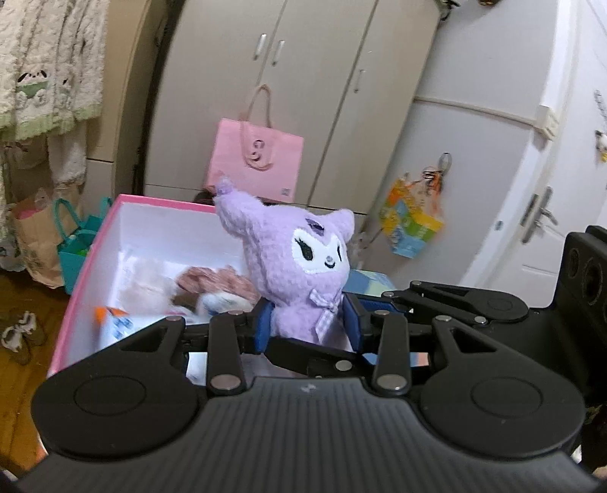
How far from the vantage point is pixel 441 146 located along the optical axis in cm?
102.2

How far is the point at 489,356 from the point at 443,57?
1.406 meters

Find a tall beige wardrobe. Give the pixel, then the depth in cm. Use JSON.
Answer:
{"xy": [288, 76], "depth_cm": 94.0}

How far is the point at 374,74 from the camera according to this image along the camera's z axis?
3.403 feet

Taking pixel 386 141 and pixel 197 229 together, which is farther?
pixel 386 141

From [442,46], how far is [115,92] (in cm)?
144.8

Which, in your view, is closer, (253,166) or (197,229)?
(197,229)

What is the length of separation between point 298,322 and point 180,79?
99.4cm

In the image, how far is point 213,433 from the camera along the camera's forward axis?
0.042m

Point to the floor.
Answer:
(22, 383)

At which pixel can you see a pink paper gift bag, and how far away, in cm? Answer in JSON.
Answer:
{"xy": [255, 159], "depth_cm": 95.7}

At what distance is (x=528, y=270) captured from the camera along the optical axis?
0.893 m

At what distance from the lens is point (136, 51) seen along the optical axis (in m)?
0.784

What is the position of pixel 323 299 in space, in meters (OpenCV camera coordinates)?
(0.009, 0.034, 0.143)

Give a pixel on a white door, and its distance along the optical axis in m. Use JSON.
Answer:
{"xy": [538, 197], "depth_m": 0.720}

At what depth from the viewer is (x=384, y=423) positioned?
4.6cm

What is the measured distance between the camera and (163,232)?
0.378 m

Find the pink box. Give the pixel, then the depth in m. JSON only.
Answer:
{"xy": [113, 235], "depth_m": 0.309}

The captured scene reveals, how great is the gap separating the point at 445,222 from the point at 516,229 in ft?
0.909

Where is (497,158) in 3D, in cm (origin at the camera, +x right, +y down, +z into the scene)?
(63.2, -25.1, 76.2)

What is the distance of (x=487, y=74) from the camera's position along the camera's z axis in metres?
0.783

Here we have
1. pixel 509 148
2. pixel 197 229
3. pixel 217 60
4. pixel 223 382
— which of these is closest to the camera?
pixel 223 382
